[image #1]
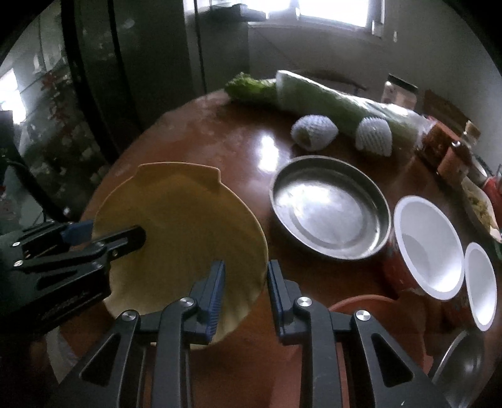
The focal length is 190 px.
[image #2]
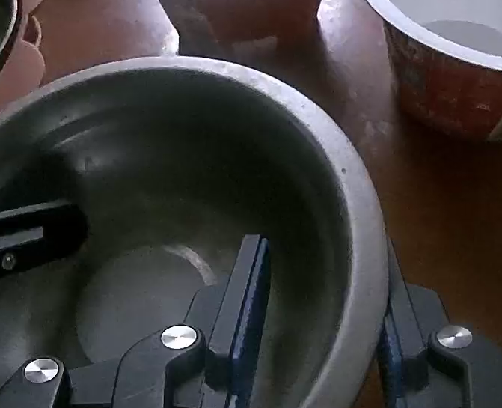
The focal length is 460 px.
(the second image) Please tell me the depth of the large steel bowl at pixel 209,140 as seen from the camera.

6.0 inches

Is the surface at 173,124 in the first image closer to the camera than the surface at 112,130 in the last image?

no

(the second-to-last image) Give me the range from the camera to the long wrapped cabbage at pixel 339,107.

10.2 inches

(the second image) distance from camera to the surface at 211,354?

3.3 inches

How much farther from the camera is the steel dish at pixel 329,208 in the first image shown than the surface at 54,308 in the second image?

2.1 inches

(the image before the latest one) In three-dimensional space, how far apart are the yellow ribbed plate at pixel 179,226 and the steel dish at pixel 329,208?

6.2 inches

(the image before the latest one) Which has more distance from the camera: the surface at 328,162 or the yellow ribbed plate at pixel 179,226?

the surface at 328,162

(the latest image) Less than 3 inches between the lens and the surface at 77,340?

no

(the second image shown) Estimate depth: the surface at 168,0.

7.3 inches

